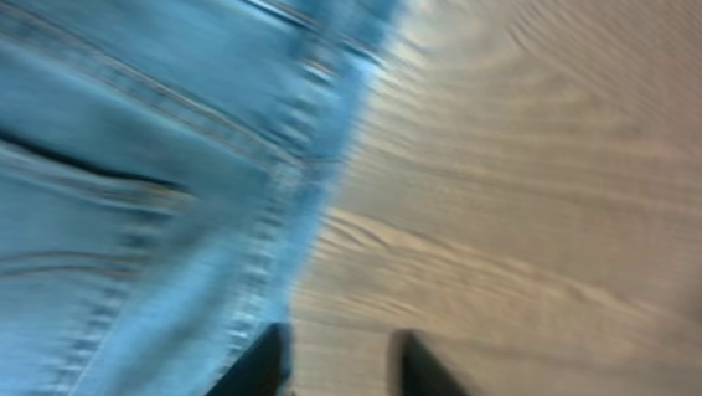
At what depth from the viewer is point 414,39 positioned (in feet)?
0.686

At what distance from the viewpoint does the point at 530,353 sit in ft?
1.128

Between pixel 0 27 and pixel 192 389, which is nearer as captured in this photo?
pixel 0 27

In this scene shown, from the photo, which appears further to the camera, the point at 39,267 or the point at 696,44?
the point at 696,44

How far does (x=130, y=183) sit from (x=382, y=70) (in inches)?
5.44

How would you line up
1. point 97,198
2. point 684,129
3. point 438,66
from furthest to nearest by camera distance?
point 684,129 > point 438,66 > point 97,198

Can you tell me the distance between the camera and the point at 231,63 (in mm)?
187

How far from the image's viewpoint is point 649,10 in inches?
9.69

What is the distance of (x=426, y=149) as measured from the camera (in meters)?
0.236

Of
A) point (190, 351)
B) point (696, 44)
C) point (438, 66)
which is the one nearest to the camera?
point (438, 66)

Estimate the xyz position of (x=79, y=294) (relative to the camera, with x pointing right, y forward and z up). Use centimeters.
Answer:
(-14.3, 20.7, -5.1)

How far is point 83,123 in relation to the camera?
0.178 m

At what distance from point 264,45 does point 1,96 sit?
11.3 cm

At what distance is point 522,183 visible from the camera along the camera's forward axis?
0.881 feet

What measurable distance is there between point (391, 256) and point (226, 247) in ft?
0.336

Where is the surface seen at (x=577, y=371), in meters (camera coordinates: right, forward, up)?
(0.212, 0.377, -0.163)

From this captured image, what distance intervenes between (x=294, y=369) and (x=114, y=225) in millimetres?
149

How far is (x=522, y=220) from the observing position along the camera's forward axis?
11.08 inches

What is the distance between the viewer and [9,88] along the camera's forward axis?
165 mm

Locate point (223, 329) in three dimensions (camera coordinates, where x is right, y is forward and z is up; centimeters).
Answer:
(-7.7, 24.2, -8.0)

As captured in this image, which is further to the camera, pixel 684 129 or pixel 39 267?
pixel 684 129

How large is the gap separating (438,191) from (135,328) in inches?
7.65

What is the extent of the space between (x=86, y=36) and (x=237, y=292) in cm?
14.8
